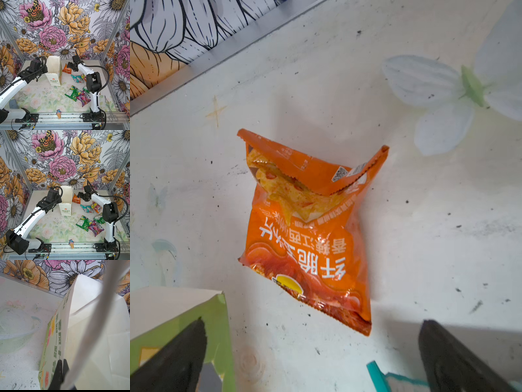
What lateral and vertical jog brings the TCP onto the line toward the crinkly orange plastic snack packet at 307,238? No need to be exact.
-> Left 1 mm and up 7 mm.
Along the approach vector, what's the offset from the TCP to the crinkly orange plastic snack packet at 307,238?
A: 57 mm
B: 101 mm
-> A: 57 mm
